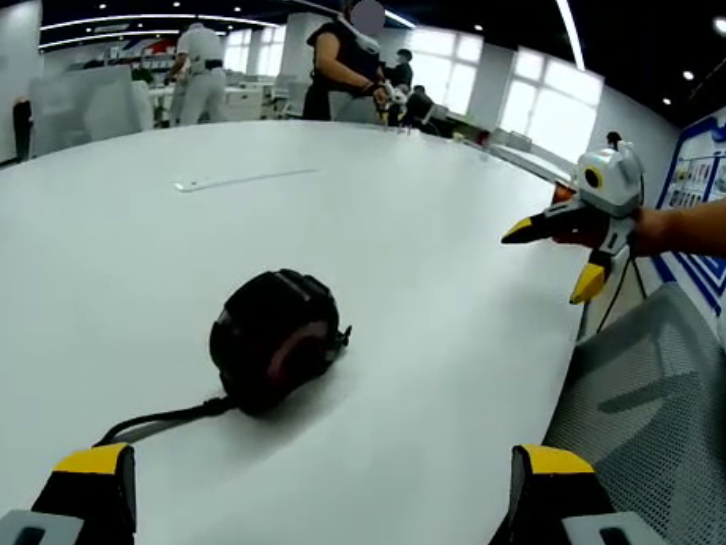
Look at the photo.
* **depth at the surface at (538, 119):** 189.5in
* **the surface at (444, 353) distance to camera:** 11.8in
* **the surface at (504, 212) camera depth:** 30.8in
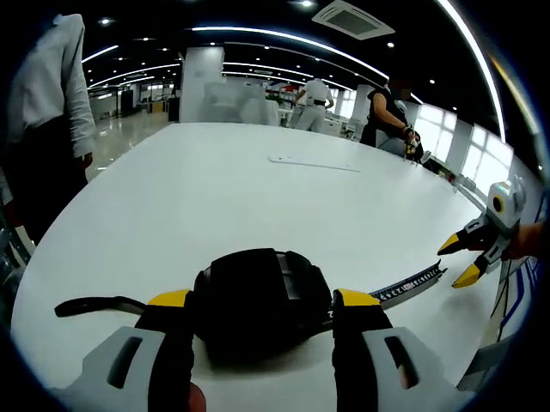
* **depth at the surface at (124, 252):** 6.2in
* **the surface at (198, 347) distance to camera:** 4.1in
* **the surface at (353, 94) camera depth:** 200.4in
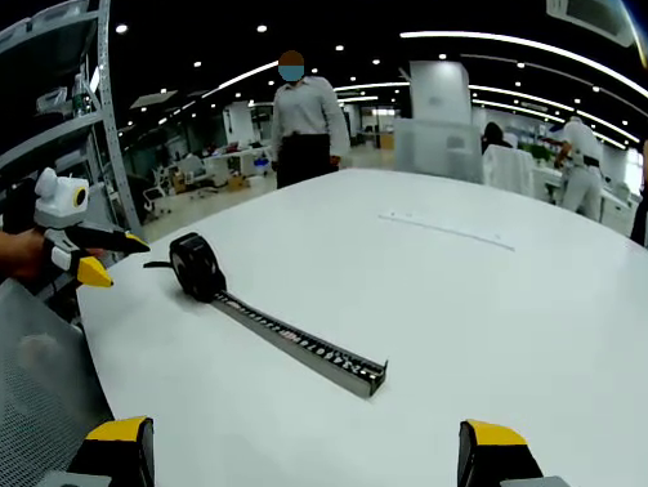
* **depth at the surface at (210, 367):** 8.6in
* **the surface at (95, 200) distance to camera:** 40.2in
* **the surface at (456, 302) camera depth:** 10.9in
